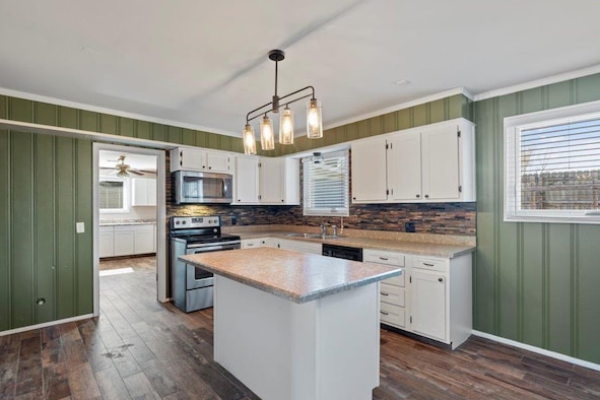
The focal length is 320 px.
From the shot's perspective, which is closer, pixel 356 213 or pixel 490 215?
pixel 490 215

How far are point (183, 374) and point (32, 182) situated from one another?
263cm

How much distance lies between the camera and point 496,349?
2.92 metres

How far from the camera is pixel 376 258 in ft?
11.1

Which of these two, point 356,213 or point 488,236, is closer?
point 488,236

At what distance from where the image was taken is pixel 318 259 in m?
2.47

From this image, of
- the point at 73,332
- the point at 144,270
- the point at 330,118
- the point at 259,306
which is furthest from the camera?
the point at 144,270

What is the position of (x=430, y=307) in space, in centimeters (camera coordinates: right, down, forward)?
(123, 101, 298)

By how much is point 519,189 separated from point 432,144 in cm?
89

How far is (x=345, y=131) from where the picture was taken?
4.25 meters

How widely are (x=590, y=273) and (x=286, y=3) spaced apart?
122 inches

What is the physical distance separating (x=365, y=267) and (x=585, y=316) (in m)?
2.05

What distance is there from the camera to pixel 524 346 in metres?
2.92

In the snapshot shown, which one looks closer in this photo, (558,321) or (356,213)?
(558,321)

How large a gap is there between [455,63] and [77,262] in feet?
14.3

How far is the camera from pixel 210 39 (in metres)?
2.19

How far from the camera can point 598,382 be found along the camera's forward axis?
2381mm

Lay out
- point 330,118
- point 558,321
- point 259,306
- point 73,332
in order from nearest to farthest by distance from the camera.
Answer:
point 259,306, point 558,321, point 73,332, point 330,118

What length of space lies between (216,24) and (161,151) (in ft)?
9.12

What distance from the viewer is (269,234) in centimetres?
494

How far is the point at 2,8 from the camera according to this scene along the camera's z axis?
1.85m

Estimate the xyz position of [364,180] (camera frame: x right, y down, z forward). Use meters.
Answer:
(0.80, -0.24, 3.92)

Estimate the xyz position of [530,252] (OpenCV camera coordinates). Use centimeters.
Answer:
(210, 48, 291)
